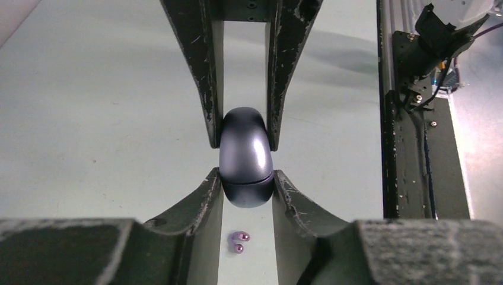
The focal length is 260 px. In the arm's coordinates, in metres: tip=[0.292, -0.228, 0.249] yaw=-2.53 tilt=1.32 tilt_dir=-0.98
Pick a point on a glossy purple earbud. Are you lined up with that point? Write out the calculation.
Glossy purple earbud: pixel (238, 236)
Going straight down, the gripper lands at: (250, 175)
Error right in the picture ≈ -0.002 m
Error up in the picture ≈ -0.010 m
Picture right, in the arm's axes = (cos(yaw), sin(yaw)) = (cos(-2.53), sin(-2.53)) = (-0.819, -0.574)
Picture up, in the arm's axes = (-sin(yaw), cos(yaw)) = (0.574, -0.819)
Move = error right × picture right + error up × picture up = -0.002 × (-0.819, -0.574) + (-0.010) × (0.574, -0.819) = (-0.004, 0.009) m
New position = tip + move = (0.292, -0.228) + (-0.004, 0.009) = (0.288, -0.219) m
Length of the move = √((-0.004)² + 0.009²) = 0.010 m
Lined up (within 0.02 m)? 0.010 < 0.02, so yes
